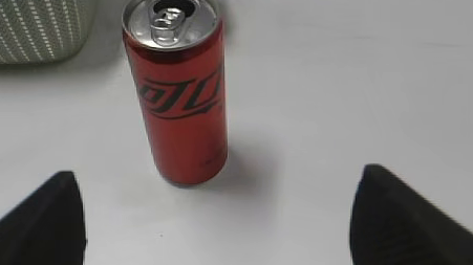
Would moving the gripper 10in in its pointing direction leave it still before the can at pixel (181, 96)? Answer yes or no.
no
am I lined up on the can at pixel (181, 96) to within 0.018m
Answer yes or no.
no
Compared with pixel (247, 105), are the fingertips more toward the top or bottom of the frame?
bottom
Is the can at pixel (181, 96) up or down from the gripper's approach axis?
down
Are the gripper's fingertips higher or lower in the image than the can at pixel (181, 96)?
lower
